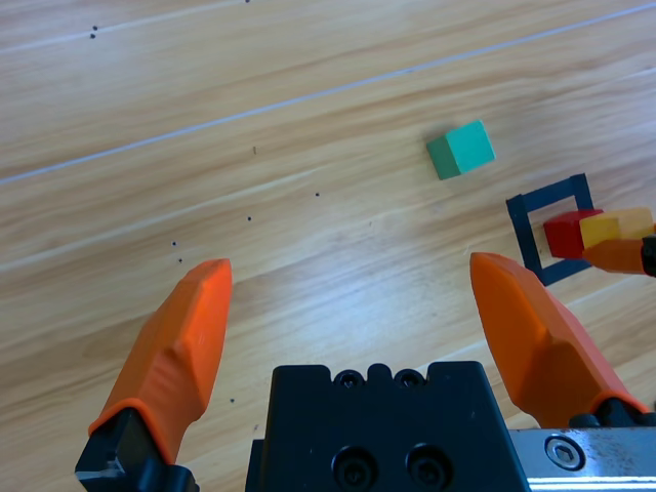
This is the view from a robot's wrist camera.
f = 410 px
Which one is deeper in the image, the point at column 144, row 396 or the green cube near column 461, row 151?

green cube near column 461, row 151

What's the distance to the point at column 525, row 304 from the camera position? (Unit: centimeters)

10.1

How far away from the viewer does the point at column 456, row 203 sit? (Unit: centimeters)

40.9

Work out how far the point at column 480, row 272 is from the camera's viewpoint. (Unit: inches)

4.9

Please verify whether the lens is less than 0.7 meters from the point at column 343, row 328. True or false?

true

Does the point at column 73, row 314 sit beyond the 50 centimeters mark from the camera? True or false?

false

